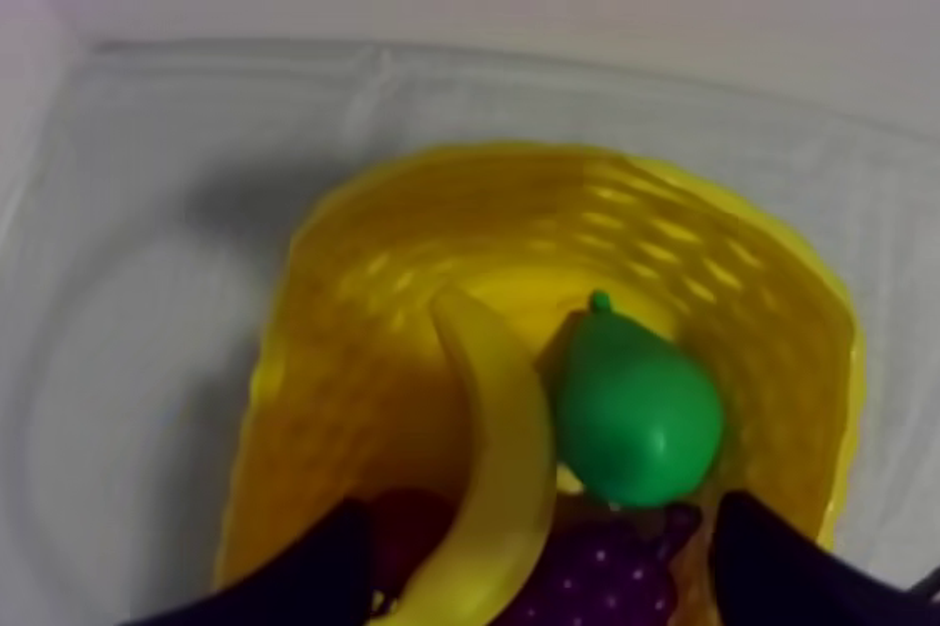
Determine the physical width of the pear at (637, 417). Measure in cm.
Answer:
6.5
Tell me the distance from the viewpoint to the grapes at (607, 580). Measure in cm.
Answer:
20.8
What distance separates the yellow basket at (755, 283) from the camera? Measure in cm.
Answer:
19.6
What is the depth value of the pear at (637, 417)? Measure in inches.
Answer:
8.5
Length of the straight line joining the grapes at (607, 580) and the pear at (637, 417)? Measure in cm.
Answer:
5.8
